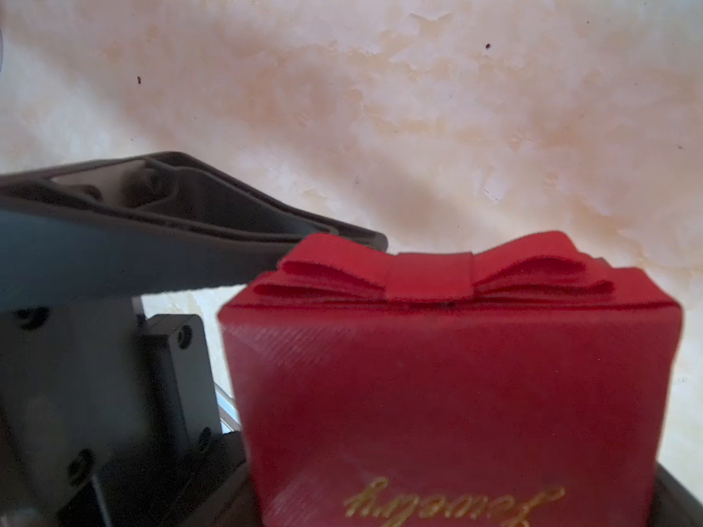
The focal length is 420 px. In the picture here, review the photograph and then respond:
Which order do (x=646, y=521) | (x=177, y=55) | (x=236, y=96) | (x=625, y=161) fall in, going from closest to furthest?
(x=646, y=521)
(x=625, y=161)
(x=236, y=96)
(x=177, y=55)

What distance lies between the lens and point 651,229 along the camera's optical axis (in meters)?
0.18

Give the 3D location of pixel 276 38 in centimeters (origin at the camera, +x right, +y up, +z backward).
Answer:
(-4.8, 14.5, -30.0)

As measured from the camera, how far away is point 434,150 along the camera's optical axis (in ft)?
0.80

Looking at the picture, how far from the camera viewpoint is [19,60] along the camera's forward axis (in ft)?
1.54

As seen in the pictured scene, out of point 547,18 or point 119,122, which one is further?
point 119,122

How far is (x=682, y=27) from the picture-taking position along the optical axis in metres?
0.17

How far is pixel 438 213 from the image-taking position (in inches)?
9.64

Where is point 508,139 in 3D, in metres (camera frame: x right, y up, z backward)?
(0.088, 0.065, -0.218)

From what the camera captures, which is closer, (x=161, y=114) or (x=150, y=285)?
(x=150, y=285)

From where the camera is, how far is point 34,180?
98mm

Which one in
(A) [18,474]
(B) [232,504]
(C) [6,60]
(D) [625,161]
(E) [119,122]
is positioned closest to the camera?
(B) [232,504]

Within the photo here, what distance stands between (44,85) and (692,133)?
1.741 ft

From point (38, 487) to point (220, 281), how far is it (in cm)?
5.9

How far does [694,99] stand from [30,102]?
552mm

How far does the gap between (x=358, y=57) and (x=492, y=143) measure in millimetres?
103

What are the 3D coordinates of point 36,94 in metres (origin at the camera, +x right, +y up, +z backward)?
(-0.285, 0.148, -0.461)

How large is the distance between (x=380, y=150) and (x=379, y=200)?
0.095ft

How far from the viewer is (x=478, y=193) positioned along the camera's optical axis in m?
0.23

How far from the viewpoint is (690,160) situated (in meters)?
0.17

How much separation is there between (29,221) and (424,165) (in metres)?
0.19

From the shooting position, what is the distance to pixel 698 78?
16.5 centimetres

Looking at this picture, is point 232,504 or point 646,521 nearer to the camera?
point 646,521
